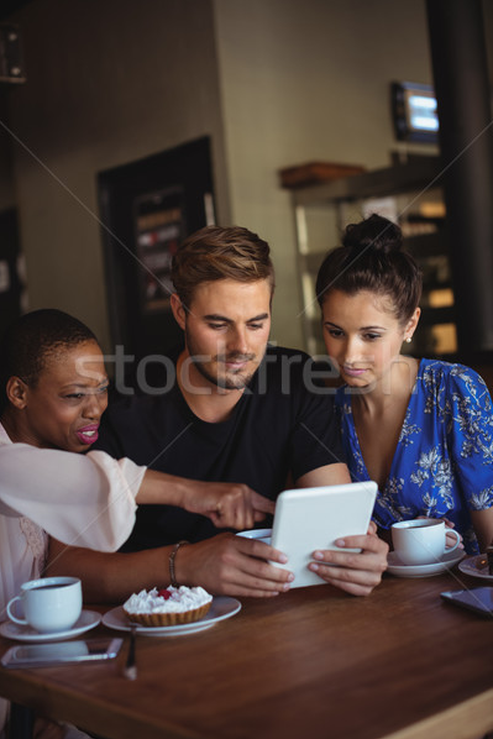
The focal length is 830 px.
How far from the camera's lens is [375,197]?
16.1ft

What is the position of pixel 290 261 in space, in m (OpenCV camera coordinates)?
(0.26, -0.64, 4.93)

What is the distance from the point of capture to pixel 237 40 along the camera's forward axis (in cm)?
461

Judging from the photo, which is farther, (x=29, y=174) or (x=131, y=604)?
(x=29, y=174)

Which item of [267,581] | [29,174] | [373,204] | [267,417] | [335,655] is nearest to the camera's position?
[335,655]

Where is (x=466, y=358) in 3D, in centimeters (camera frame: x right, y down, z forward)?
(73, -3, 277)

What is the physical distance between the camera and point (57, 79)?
18.2 ft

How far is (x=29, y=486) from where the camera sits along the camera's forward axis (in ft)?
4.62

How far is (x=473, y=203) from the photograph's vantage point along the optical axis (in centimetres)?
368

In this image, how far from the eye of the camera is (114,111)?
517cm

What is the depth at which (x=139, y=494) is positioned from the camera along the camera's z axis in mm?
1426

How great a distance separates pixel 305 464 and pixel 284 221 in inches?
125

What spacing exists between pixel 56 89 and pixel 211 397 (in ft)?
14.0

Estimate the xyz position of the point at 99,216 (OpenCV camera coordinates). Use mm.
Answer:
(-938, -973, 5320)

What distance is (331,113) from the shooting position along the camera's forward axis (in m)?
5.18

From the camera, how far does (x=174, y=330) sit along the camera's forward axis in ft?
16.3

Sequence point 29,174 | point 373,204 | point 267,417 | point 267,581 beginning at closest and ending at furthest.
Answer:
point 267,581
point 267,417
point 373,204
point 29,174

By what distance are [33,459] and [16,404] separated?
0.52 meters

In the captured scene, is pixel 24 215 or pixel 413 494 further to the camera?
pixel 24 215

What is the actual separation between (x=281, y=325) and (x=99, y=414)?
2.90 m

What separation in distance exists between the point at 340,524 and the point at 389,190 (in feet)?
12.2

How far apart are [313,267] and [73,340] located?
10.1ft

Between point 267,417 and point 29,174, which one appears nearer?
point 267,417
